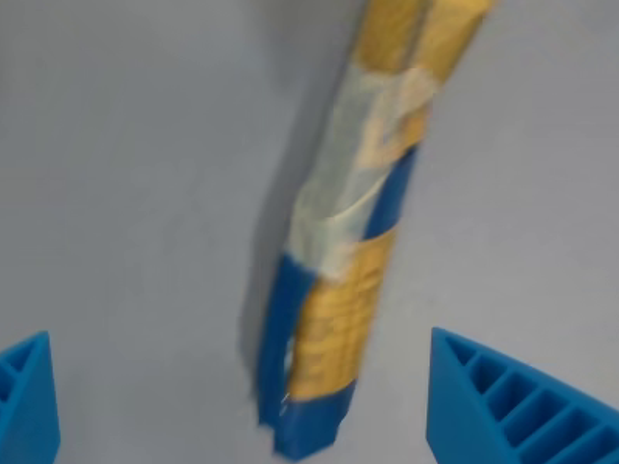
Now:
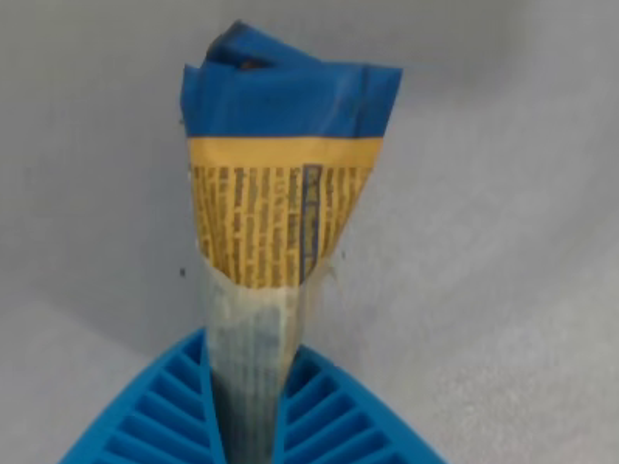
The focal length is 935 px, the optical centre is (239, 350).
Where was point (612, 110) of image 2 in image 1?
out of view
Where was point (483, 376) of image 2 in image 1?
[550, 205]
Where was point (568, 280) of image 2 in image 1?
out of view
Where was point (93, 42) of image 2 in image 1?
out of view
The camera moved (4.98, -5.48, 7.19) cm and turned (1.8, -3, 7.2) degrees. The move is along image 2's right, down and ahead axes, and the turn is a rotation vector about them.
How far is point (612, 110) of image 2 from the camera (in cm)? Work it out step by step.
In image 1: out of view, so can't triangulate
Estimated depth: about 19.6 cm
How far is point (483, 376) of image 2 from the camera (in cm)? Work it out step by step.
In image 1: (550, 205)
Lens distortion: small
Corrected for the turn = (550, 205) rotated by (-1.8, 3, -7.2) degrees = (584, 191)
Parallax in y = 191 - 376 = -185 px
Pixels from centre = 191 - 350 = -159 px
Depth = (focal length * move down - pixels from centre * move ahead) / parallax = (935 * (-5.48) - (-159) * 7.19) / (-185) = (-5123.8 - (-1143.21)) / (-185) = -3980.59 / (-185) = 21.5 cm
